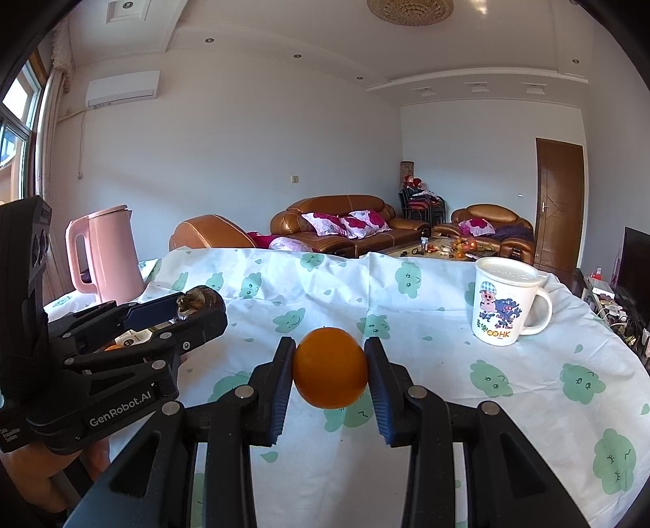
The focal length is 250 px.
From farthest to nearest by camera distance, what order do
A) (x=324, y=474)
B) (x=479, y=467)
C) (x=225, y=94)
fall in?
1. (x=225, y=94)
2. (x=324, y=474)
3. (x=479, y=467)

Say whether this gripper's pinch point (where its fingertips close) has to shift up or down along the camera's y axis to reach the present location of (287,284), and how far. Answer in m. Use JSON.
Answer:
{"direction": "up", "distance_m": 0.028}

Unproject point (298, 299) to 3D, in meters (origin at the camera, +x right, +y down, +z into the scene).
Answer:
(-0.050, 0.034, 0.418)

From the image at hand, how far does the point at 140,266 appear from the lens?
0.598m

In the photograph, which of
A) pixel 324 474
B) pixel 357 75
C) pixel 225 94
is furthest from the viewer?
pixel 357 75

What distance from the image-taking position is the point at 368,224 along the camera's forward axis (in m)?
2.999

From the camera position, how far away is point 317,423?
0.604 ft

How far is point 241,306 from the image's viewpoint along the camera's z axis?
0.403m

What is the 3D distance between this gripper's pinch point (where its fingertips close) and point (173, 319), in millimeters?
124

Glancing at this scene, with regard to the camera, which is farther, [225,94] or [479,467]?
[225,94]

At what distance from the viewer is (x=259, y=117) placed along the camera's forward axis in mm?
2396

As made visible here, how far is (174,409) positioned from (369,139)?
4.334 metres

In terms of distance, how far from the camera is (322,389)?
0.329 feet

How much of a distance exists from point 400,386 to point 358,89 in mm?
4457

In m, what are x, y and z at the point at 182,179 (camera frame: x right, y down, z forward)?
(-1.461, -1.009, 2.045)

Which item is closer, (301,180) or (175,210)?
(175,210)

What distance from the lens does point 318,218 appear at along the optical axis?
2.633m

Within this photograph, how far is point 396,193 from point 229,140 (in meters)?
3.099

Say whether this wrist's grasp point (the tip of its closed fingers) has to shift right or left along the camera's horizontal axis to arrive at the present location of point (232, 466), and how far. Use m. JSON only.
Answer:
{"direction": "left", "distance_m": 0.025}

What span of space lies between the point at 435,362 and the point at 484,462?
223 millimetres

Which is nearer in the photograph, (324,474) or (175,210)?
(324,474)

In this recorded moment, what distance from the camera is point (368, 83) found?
3.101 m

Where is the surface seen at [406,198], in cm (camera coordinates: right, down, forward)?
(134.6, -139.8, 397.5)

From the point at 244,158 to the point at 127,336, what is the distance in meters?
2.654

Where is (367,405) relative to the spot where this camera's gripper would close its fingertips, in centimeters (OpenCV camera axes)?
(3.3, 7.3, 6.8)

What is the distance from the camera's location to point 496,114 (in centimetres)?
271.4

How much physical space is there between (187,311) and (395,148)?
485.6 centimetres
